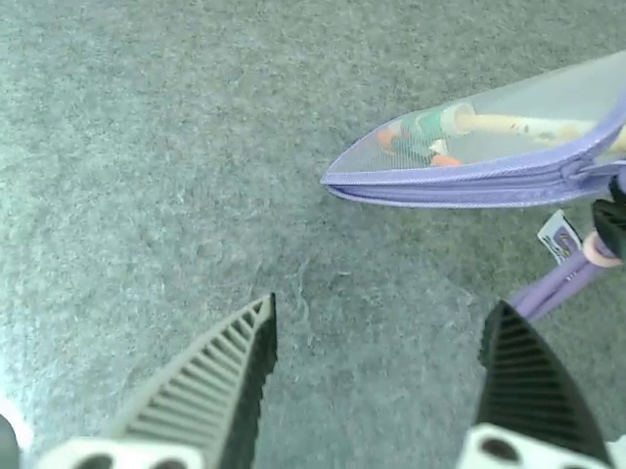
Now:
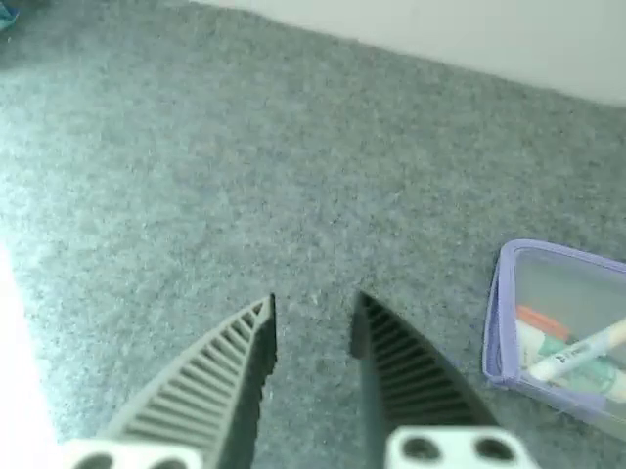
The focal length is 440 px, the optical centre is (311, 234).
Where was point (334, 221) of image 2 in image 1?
[183, 122]
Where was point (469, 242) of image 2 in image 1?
[312, 111]
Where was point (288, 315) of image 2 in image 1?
[161, 218]
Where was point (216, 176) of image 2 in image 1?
[52, 106]
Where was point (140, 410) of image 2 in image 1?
on the gripper
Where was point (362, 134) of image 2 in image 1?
[190, 26]
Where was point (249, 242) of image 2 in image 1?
[106, 163]
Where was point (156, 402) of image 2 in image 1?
on the gripper
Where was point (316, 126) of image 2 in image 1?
[141, 28]
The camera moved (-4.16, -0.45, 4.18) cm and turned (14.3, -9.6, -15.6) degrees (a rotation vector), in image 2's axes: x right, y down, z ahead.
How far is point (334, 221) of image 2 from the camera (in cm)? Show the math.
Match in image 1: (183, 122)
Lens distortion: small
Corrected for the turn = (183, 122) rotated by (-14.3, 9.6, 15.6) degrees = (280, 216)
Shift in x = 280 - 334 = -54 px
Pixels from centre = 280 - 311 = -31 px
Depth = (focal length * move right - pixels from centre * move ahead) / shift = (440 * (-4.16) - (-31) * 4.18) / (-54) = (-1830.4 - (-129.58)) / (-54) = -1700.82 / (-54) = 31.5 cm
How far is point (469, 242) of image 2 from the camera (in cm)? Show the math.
Match in image 1: (312, 111)
Lens distortion: small
Corrected for the turn = (312, 111) rotated by (-14.3, 9.6, 15.6) degrees = (403, 236)
Shift in x = 403 - 469 = -66 px
Pixels from centre = 403 - 311 = 92 px
Depth = (focal length * move right - pixels from centre * move ahead) / shift = (440 * (-4.16) - 92 * 4.18) / (-66) = (-1830.4 - 384.56) / (-66) = -2214.96 / (-66) = 33.6 cm
